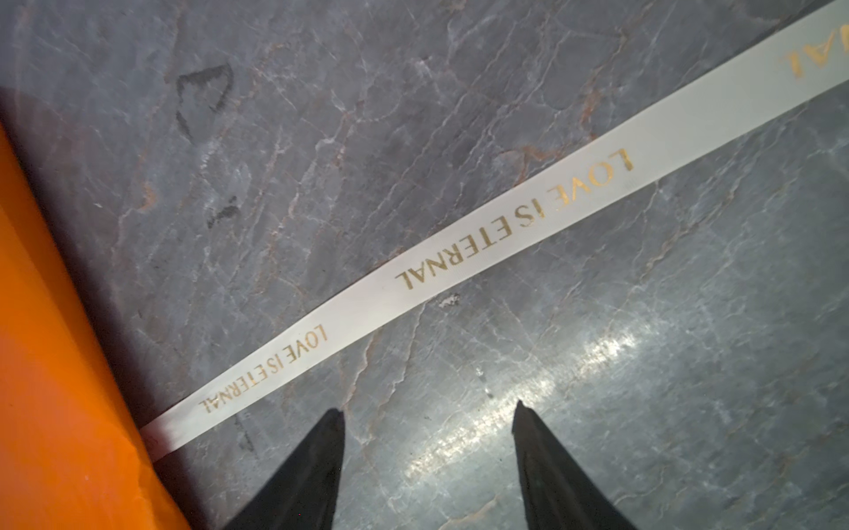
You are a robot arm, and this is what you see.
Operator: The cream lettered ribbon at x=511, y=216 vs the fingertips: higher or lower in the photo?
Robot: higher
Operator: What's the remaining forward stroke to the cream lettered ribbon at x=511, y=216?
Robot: approximately 68 millimeters
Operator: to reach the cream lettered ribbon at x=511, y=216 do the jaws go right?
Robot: yes
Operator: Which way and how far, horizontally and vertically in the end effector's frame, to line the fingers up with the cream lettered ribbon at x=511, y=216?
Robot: right by 39 millimeters and up by 41 millimeters
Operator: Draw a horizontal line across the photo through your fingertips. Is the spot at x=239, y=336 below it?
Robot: no
